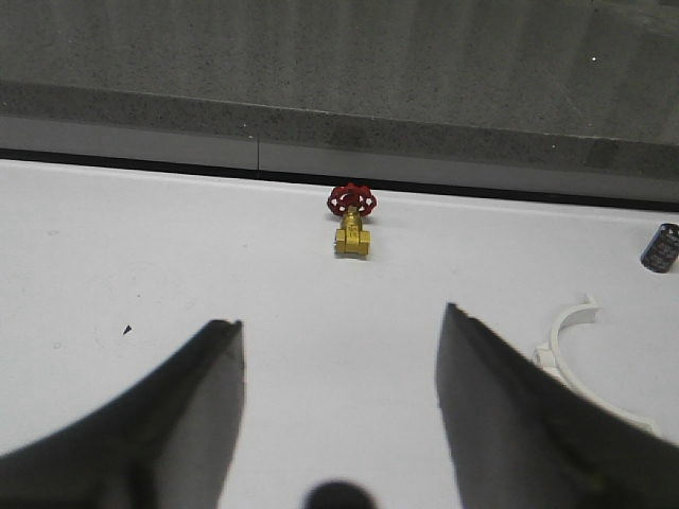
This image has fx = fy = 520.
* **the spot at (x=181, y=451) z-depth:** 8.0 centimetres
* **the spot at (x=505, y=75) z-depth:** 68.0 centimetres
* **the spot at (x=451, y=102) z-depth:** 59.7 centimetres
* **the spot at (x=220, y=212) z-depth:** 55.6 centimetres
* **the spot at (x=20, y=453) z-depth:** 6.8 centimetres
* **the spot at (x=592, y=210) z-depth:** 62.9 centimetres
